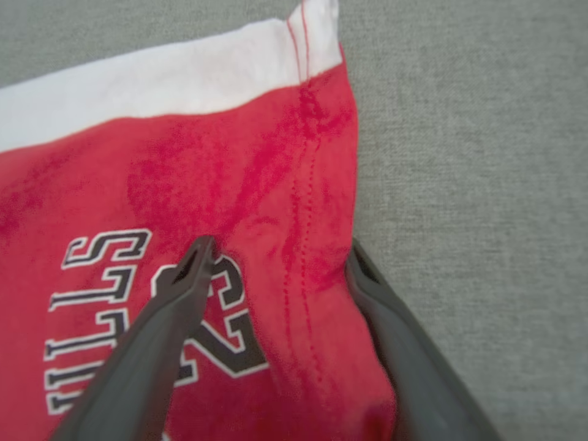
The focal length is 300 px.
camera depth of the spot at (365, 28) = 125 millimeters
farther object (the spot at (384, 72) | the spot at (552, 275)) = the spot at (384, 72)
the spot at (364, 93) observed depth = 114 millimeters
depth to the spot at (582, 356) = 88 millimeters
the spot at (192, 217) depth from viewpoint = 101 millimeters
distance from camera to the spot at (441, 302) = 93 millimeters
